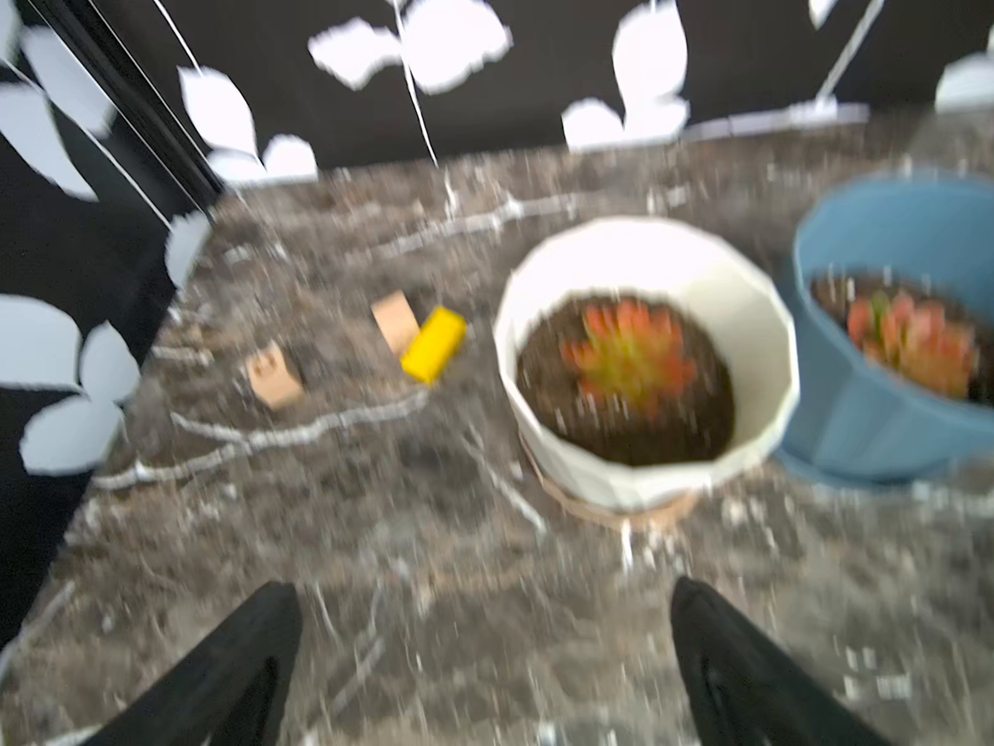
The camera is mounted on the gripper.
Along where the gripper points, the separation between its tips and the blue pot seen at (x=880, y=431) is 0.10 metres.
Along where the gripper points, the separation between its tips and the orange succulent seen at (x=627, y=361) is 0.13 metres.
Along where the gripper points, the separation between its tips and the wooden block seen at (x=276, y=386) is 0.23 metres.
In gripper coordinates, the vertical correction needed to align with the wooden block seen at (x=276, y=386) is 0.08 metres down.
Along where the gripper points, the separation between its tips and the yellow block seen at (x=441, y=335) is 0.26 metres.
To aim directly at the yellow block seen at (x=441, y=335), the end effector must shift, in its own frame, down.
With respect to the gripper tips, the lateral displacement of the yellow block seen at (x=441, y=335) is 0.03 metres to the left.
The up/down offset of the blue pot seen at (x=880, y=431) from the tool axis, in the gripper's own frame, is 0.03 metres down.
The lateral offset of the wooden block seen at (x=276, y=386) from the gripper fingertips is 0.17 metres to the left.
